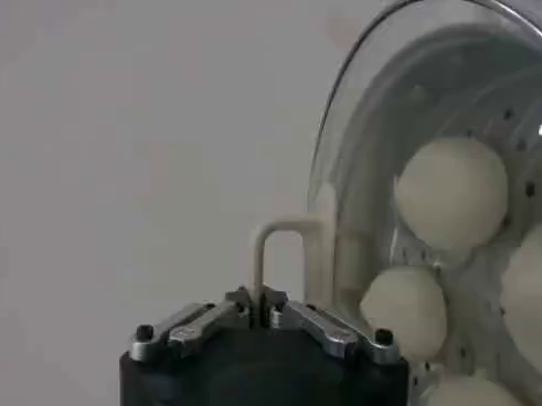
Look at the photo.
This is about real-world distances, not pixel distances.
Now find how far the spot at pixel x=76, y=17 is from the spot at pixel x=452, y=249. Round it. Reply in plain English.
Answer: The segment joining the spot at pixel x=452, y=249 and the spot at pixel x=76, y=17 has a length of 55 centimetres.
Report the depth value at the spot at pixel x=76, y=17. Round it. Reply in plain English.
Answer: The spot at pixel x=76, y=17 sits 50 centimetres from the camera.
quick check: the spot at pixel x=50, y=166 or the spot at pixel x=427, y=216 closer to cam? Reply in plain English.
Answer: Comparing the spot at pixel x=50, y=166 with the spot at pixel x=427, y=216, the nearer to the camera is the spot at pixel x=427, y=216.
Looking at this photo, what's the depth of the spot at pixel x=133, y=143? Round it. Reply in plain English.
Answer: From the viewpoint of this photo, the spot at pixel x=133, y=143 is 51 centimetres away.
Measure how far the spot at pixel x=133, y=143 and the spot at pixel x=50, y=166 are from each other. Round it. Reply in plain English.
Answer: A straight line from the spot at pixel x=133, y=143 to the spot at pixel x=50, y=166 would be 12 centimetres long.
